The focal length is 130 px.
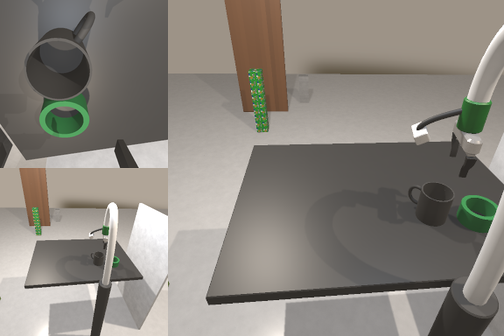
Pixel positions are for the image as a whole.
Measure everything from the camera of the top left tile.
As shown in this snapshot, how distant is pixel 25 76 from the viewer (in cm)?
15.4

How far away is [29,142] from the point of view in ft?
1.136

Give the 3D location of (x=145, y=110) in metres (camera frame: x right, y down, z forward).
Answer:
(0.144, 0.062, 0.324)

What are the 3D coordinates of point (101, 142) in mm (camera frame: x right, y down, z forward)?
(48, 167, 373)

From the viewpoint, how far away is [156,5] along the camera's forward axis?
0.701 feet

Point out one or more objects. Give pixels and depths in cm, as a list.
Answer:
- mug (60,62): 23.7 cm

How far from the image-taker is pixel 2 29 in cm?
20.1

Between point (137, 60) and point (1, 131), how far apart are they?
164.2 centimetres

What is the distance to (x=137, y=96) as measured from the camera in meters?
0.301

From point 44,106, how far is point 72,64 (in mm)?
96

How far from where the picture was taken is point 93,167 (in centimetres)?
52.7

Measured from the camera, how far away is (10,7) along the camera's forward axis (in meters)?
0.189

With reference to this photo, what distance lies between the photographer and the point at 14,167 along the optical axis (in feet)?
5.863

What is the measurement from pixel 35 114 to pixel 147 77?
25.9 cm
